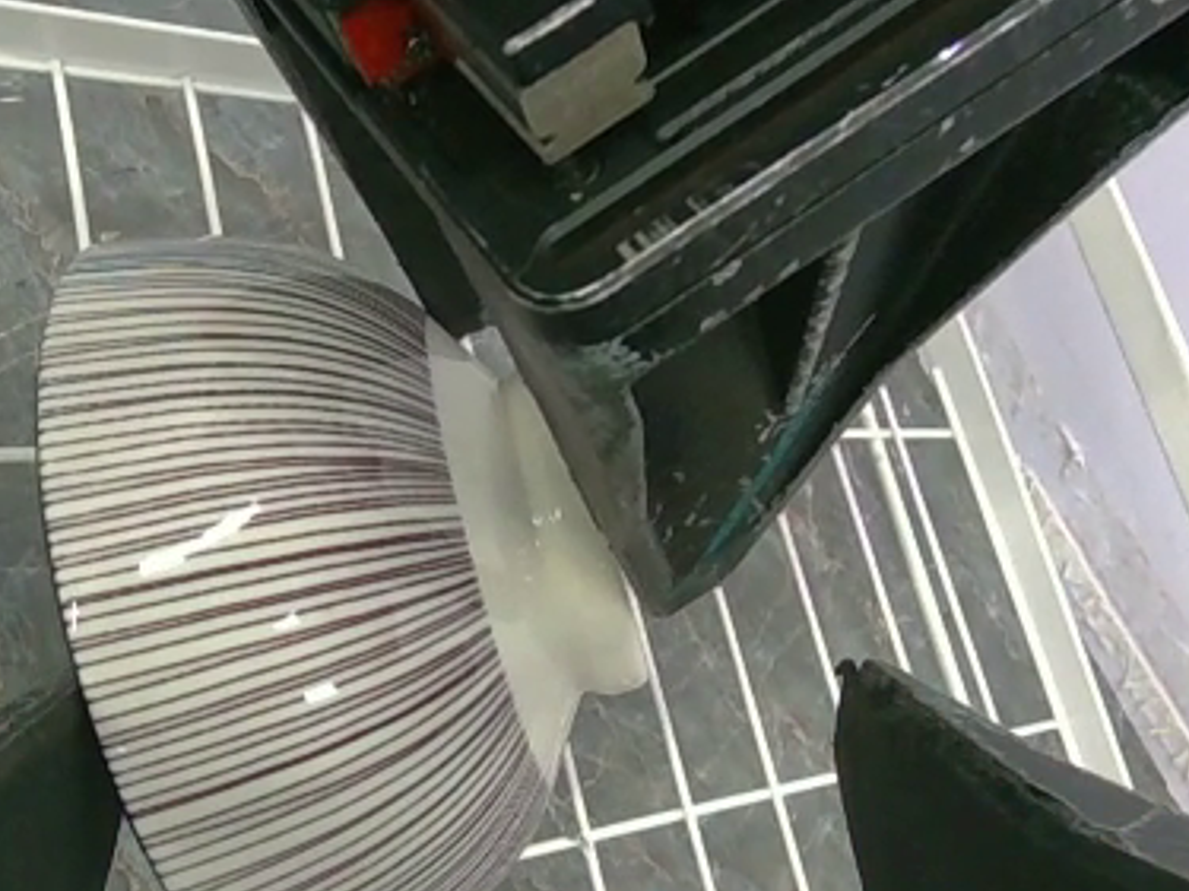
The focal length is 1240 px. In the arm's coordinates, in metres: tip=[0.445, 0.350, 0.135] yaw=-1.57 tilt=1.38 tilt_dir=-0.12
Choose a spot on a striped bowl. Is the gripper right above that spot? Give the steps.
Striped bowl: pixel (344, 600)
Where the gripper would land: (479, 695)
Error right in the image ~ -0.025 m
Error up in the image ~ 0.001 m
Image right, in the arm's axes = (cos(yaw), sin(yaw)) = (cos(-1.57), sin(-1.57)) = (0.001, -1.000)
Image up, in the arm's axes = (-sin(yaw), cos(yaw)) = (1.000, 0.001)
Move = error right * image right + error up * image up = -0.025 * (0.001, -1.000) + 0.001 * (1.000, 0.001) = (0.001, 0.025) m
Goal = tip + move = (0.445, 0.350) + (0.001, 0.025) = (0.446, 0.375) m
Distance to move = sqrt(0.001**2 + 0.025**2) = 0.025 m
Lined up (within 0.02 m)? 0.025 >= 0.02, so no
